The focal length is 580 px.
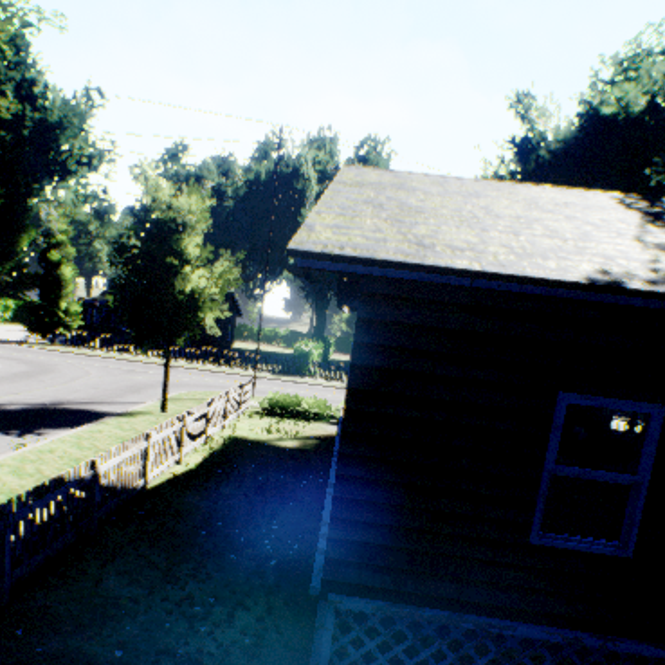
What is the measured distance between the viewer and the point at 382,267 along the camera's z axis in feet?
15.3

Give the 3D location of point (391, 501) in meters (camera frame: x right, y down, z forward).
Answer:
(0.62, 1.79, 5.89)

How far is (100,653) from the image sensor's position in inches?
232

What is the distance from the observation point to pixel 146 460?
11.6 m

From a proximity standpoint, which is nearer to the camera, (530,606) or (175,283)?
(530,606)

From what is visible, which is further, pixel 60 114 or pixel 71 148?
pixel 71 148

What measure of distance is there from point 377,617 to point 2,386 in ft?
68.0

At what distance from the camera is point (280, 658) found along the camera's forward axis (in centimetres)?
628

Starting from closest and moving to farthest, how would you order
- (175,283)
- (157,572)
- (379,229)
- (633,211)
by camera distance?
(379,229) → (157,572) → (633,211) → (175,283)

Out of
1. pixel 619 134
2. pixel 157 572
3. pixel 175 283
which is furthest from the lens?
pixel 619 134

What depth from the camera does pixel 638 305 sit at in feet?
15.1

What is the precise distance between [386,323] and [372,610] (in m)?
3.02

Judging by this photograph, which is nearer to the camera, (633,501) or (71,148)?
(633,501)

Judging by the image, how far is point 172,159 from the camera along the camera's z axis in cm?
7580

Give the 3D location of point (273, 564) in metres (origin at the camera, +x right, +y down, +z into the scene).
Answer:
(-0.97, 3.77, 8.85)

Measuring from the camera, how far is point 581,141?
223 ft

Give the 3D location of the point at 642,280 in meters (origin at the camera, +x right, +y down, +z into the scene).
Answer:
(2.42, -0.37, 4.76)

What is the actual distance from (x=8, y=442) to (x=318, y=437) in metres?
9.76

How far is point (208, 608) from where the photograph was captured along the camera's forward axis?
720 centimetres

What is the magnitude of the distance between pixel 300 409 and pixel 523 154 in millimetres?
57690

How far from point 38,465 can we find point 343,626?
8.26m

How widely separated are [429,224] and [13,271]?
72.5 m

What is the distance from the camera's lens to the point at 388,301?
589 cm
